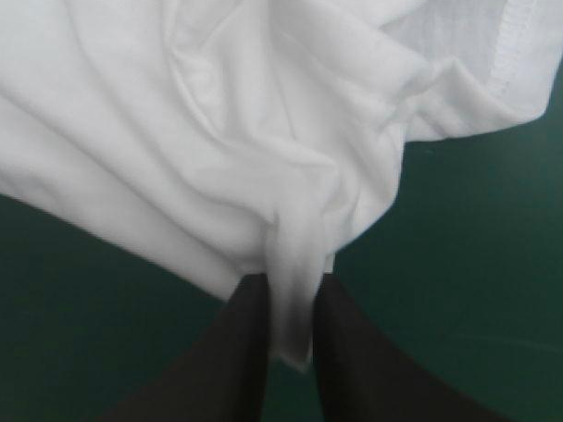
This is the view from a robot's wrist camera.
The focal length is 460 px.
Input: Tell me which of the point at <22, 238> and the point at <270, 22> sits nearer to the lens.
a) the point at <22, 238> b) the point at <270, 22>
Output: b
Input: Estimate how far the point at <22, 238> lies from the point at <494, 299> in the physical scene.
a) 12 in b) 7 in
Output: b
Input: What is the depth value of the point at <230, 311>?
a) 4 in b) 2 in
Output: a
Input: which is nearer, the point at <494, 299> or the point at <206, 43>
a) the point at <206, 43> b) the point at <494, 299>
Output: a
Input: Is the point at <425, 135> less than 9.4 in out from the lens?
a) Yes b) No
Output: a
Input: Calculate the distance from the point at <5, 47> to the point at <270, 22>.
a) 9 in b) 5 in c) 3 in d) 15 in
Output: c
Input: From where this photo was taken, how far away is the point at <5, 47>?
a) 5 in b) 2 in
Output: a
